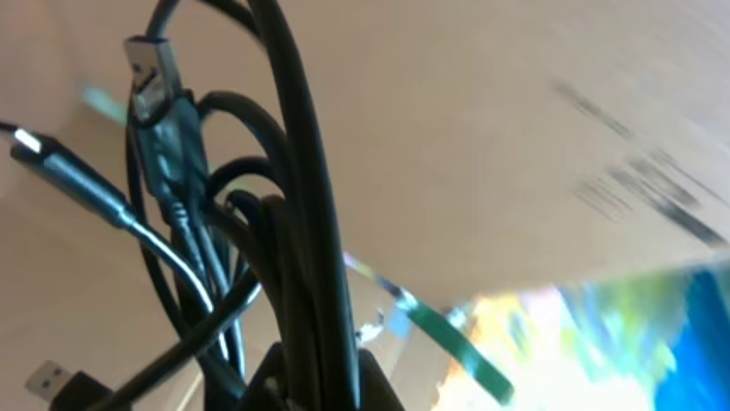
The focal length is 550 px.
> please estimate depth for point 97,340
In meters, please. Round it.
0.89 meters.
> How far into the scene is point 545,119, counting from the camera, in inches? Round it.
Looks like 19 inches.
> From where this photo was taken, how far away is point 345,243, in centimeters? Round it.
102 centimeters.
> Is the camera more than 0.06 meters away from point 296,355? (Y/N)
Y
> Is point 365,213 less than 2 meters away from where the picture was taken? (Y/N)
Y
